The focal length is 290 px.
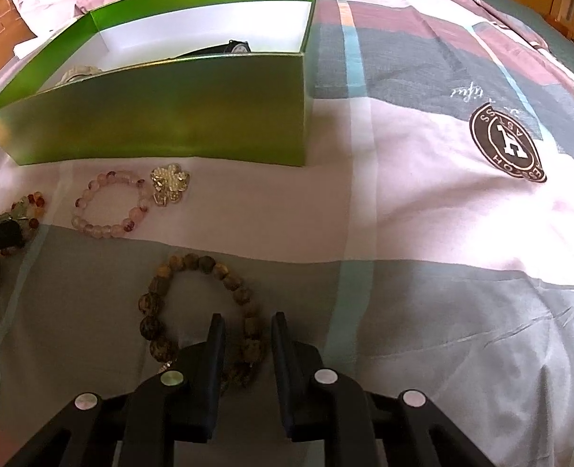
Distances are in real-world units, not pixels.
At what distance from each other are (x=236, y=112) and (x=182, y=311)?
10.0cm

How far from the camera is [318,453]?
0.315 ft

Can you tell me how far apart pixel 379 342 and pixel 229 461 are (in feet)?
0.276

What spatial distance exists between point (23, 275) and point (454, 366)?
0.263 m

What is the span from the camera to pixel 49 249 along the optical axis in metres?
0.145

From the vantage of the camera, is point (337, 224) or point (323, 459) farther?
point (337, 224)

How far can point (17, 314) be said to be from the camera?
4.85 inches

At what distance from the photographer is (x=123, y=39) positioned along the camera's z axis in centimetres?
26.0

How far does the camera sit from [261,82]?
116 mm

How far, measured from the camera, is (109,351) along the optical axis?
117 mm

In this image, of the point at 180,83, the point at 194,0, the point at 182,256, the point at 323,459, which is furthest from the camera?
the point at 194,0

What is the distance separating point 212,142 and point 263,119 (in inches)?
1.43

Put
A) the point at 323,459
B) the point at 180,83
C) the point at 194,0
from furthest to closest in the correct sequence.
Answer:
the point at 194,0, the point at 180,83, the point at 323,459

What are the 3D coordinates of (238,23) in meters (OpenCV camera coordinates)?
(-0.044, -0.226, 0.251)

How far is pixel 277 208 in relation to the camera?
152 millimetres

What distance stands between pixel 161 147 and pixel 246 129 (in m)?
0.059

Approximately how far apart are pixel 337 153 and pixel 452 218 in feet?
0.252

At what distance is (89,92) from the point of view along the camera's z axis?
0.393ft

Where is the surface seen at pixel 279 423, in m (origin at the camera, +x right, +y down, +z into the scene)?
(-0.001, 0.079, 0.103)

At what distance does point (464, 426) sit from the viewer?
9.6cm

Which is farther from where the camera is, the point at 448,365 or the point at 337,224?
the point at 337,224

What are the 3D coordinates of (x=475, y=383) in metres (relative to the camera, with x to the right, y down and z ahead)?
(0.094, 0.069, 0.105)

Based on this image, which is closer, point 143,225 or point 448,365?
point 448,365
